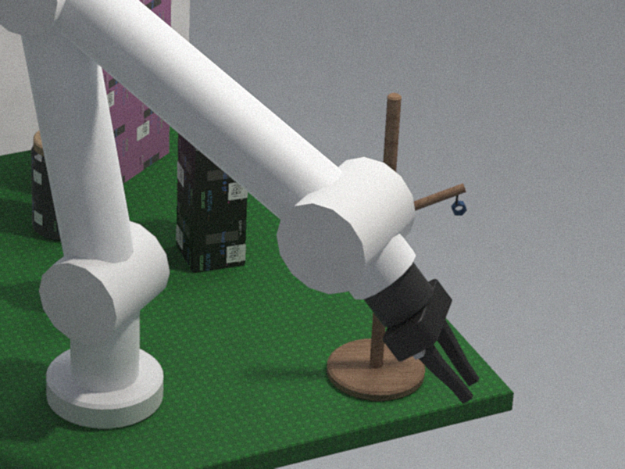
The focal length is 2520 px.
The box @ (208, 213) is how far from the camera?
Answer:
3.24 metres.
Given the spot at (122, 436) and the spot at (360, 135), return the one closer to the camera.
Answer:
The spot at (122, 436).
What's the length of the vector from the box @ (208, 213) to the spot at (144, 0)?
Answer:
0.32 metres.
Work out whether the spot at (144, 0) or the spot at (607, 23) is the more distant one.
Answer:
The spot at (607, 23).
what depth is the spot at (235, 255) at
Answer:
3.29 metres.
